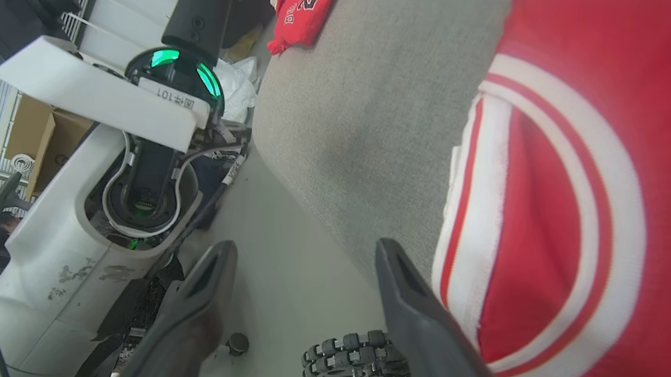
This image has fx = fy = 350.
1. At what distance from the camera does the spot at pixel (176, 356) appear in mm?
61 millimetres
2. Range to the spot at pixel (19, 44) in mm?
143 millimetres
3. Which is farther away in this picture, the spot at pixel (204, 324) or the spot at pixel (25, 67)?
The spot at pixel (25, 67)
